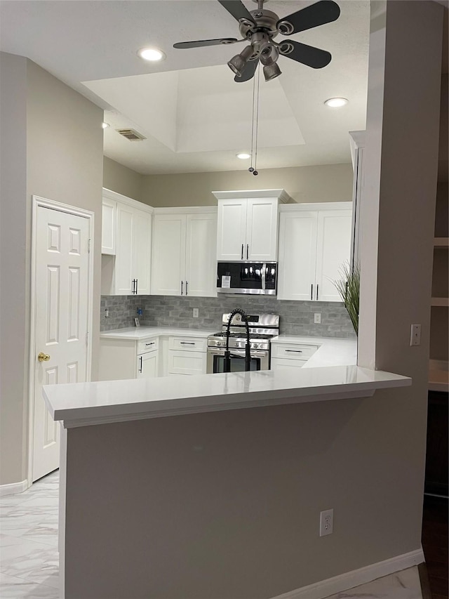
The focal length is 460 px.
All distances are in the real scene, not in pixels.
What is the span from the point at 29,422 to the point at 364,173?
2728 millimetres

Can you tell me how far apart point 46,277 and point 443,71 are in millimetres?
2987

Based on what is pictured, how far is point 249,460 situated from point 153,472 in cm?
43

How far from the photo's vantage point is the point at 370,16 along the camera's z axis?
236 cm

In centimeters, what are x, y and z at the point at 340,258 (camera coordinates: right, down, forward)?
(130, -45, 514)

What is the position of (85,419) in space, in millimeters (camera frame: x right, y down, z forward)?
(-464, 402, 1542)

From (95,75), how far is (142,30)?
77 cm

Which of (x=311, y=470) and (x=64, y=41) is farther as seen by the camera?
(x=64, y=41)

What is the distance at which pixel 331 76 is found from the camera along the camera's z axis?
3211mm

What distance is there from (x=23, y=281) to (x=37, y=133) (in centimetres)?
105

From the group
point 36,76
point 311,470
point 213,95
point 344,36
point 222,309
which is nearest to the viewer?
point 311,470

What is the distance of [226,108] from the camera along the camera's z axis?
501 cm

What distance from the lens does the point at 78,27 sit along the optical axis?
2.72 metres

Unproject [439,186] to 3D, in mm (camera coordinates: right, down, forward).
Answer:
(1574, -827, 3367)

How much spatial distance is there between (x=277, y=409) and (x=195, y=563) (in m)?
0.69

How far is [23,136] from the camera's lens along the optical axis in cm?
312

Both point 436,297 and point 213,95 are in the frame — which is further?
point 213,95

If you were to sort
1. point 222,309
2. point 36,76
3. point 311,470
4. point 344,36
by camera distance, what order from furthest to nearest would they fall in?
point 222,309, point 36,76, point 344,36, point 311,470

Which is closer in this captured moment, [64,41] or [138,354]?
[64,41]

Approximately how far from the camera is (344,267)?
5.04 meters

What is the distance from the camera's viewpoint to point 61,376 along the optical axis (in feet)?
11.8

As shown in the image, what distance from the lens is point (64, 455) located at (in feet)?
5.16

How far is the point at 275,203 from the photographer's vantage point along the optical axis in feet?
17.3
